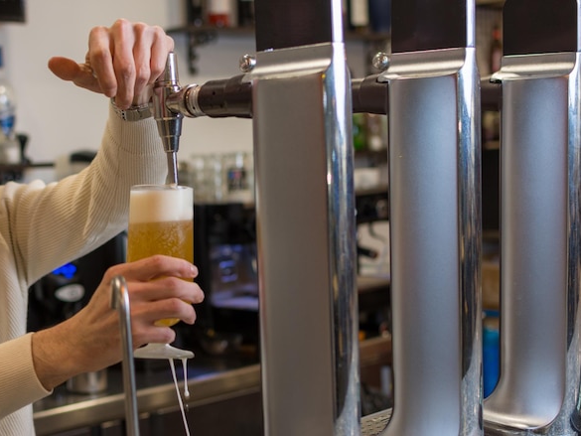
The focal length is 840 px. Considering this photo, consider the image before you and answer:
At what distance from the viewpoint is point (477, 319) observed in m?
0.51

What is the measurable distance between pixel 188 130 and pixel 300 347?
9.42ft

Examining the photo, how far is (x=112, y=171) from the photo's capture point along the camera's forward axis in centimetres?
125

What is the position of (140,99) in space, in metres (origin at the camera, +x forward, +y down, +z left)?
(0.84, -0.12, 0.15)

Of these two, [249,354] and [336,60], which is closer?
[336,60]

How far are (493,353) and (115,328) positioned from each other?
8.44 feet

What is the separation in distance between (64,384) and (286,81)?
222 cm

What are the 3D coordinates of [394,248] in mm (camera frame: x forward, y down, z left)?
(501, 18, -62)

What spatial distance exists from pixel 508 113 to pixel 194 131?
2796mm

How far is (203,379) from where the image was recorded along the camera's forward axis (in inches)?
98.9

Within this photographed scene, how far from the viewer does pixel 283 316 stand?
457mm

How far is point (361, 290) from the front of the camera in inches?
122

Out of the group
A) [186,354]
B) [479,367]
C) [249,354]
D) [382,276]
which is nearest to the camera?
[479,367]

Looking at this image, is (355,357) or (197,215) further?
(197,215)

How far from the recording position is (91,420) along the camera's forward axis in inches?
90.2

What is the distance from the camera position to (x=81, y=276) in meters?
2.41

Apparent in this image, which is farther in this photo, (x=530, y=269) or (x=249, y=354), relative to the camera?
(x=249, y=354)

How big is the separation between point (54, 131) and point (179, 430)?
1.17m

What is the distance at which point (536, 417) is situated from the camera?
0.59 m

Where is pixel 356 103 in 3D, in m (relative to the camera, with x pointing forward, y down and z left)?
(0.58, -0.08, -0.04)

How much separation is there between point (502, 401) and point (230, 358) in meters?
2.21

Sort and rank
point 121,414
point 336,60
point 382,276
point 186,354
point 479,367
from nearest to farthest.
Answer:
point 336,60 < point 479,367 < point 186,354 < point 121,414 < point 382,276

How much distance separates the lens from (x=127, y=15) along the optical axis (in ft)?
10.2
